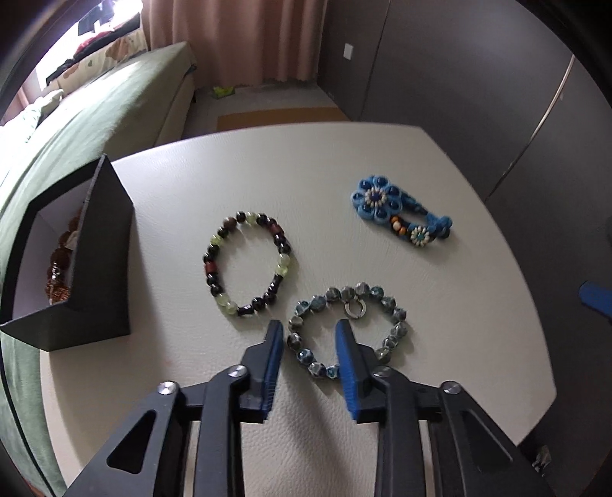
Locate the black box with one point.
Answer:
[103, 245]

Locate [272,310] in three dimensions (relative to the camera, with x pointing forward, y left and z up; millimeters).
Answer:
(134, 20, -25)

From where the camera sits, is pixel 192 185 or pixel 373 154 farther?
pixel 373 154

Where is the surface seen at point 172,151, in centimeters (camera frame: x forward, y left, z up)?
(19.3, 13.9, 11.8)

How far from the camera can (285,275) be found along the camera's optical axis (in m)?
0.14

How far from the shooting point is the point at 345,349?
9.5 centimetres

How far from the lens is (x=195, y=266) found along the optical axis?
0.14 metres

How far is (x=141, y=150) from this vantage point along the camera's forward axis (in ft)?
1.23

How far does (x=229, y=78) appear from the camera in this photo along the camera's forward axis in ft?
3.45

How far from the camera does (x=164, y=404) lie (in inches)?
2.09

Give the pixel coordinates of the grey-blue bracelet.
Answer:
(394, 329)

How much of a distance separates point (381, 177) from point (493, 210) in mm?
514

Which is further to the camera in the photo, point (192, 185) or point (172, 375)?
point (192, 185)

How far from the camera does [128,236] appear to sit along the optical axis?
0.470 ft

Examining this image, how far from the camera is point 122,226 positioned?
0.439 feet

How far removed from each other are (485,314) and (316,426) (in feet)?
0.47

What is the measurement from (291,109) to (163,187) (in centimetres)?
116.8
